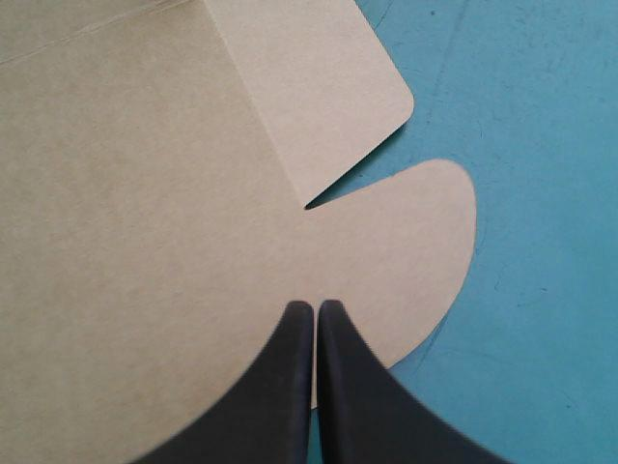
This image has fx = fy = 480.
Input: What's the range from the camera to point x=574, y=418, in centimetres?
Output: 21.2
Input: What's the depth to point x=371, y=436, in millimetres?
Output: 66
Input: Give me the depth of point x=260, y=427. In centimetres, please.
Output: 6.8
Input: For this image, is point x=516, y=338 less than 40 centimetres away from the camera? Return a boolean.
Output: True
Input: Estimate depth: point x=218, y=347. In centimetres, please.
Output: 19.5
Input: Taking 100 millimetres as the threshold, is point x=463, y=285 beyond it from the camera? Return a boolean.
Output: True
